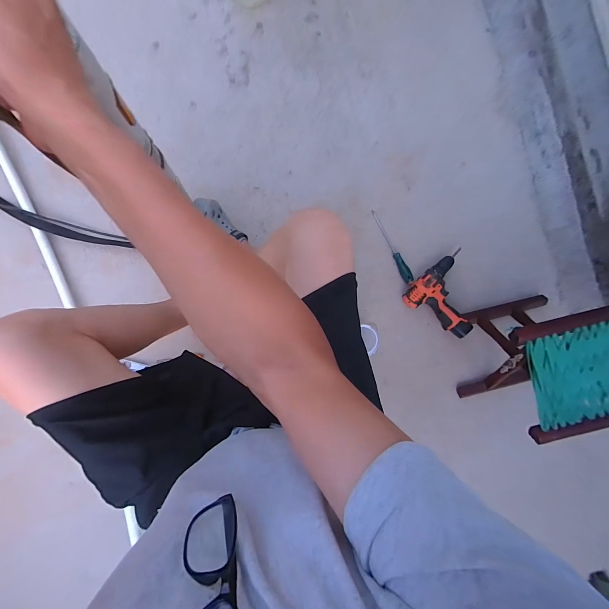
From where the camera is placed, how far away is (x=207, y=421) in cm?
46.0

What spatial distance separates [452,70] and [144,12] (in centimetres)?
89.8

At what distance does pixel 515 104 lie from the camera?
852 mm

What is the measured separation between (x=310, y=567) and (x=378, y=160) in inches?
36.34

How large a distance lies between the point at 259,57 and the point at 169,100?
0.29m

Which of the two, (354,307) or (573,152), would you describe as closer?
(354,307)

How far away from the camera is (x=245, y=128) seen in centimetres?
86.5

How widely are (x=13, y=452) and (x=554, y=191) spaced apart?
1.75 metres

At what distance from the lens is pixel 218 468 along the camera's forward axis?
29.8 cm

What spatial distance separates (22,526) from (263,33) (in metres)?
1.55

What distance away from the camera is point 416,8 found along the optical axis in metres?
0.90

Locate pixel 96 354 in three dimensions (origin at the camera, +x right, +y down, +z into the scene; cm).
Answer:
(-31.0, 7.5, 44.7)

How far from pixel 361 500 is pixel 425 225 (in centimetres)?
86.1

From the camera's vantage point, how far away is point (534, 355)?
0.65 metres

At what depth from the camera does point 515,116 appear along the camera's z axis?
2.857ft

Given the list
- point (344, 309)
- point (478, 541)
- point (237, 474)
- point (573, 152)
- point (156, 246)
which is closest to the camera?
point (478, 541)

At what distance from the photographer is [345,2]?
88.8 cm

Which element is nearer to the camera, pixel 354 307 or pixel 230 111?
pixel 354 307

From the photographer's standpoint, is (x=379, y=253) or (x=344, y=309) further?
(x=379, y=253)

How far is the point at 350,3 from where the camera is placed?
88.8cm

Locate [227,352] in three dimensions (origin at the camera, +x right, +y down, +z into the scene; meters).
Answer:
(-0.061, 0.039, 0.239)

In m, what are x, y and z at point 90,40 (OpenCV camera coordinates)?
(-0.584, -0.719, 0.817)

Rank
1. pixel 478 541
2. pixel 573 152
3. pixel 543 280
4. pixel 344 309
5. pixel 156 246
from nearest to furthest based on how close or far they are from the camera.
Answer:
pixel 478 541 < pixel 156 246 < pixel 344 309 < pixel 573 152 < pixel 543 280
